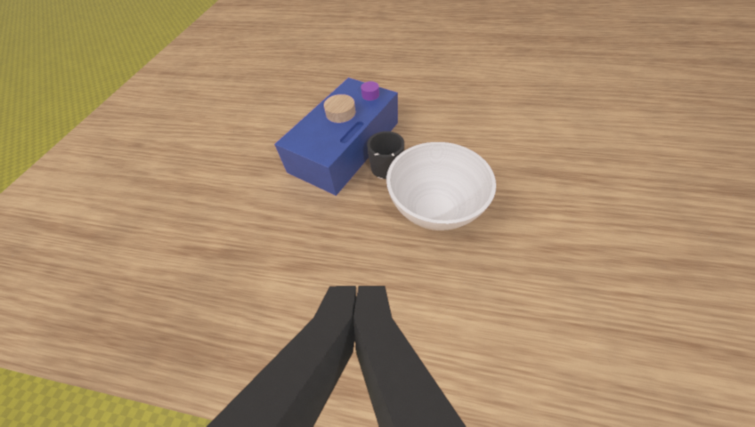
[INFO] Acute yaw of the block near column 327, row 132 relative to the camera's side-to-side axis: 59°
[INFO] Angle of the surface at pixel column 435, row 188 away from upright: 40°
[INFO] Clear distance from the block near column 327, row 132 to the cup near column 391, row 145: 1.0 centimetres
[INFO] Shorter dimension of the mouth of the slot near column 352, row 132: 1.3 centimetres
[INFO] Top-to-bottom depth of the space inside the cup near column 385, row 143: 4.3 centimetres
